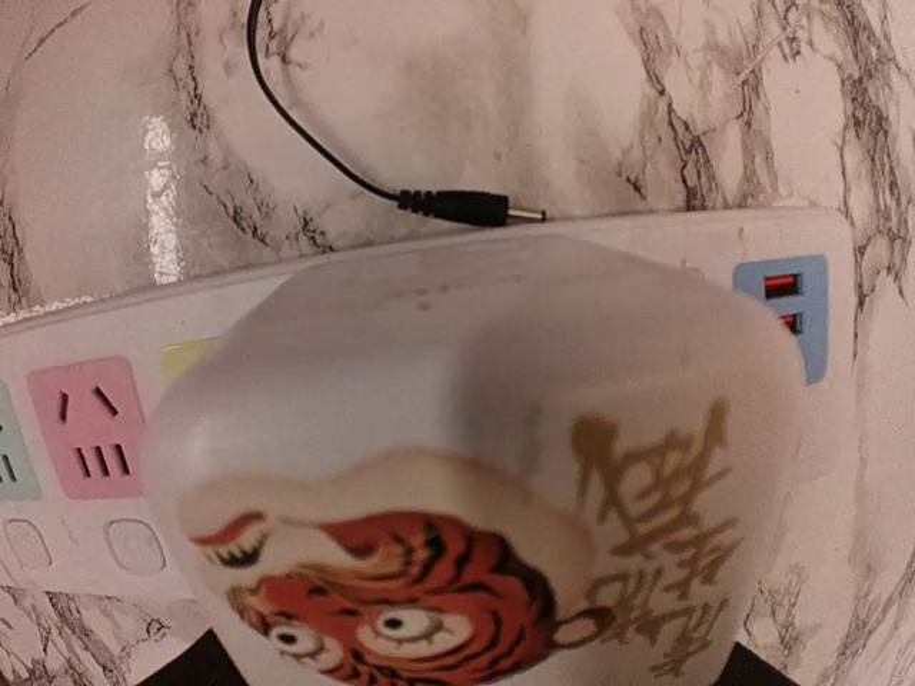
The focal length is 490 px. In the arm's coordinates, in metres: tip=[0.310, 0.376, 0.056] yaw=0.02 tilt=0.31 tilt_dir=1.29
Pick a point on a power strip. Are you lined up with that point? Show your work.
Power strip: at (87, 370)
Where the gripper would land: (435, 500)
Error right in the picture ≈ -0.080 m
Error up in the picture ≈ 0.046 m
Picture right, in the arm's axes = (cos(yaw), sin(yaw)) = (cos(0.02), sin(0.02)) = (1.000, 0.020)
Picture up, in the arm's axes = (-sin(yaw), cos(yaw)) = (-0.020, 1.000)
Move = error right · picture right + error up · picture up = -0.080 · (1.000, 0.020) + 0.046 · (-0.020, 1.000) = (-0.081, 0.044) m
Target = tip + move = (0.310, 0.376) + (-0.081, 0.044) = (0.229, 0.420) m
Length of the move = √((-0.081)² + 0.044²) = 0.092 m
Lined up (within 0.02 m)? 0.092 ≥ 0.02, so no
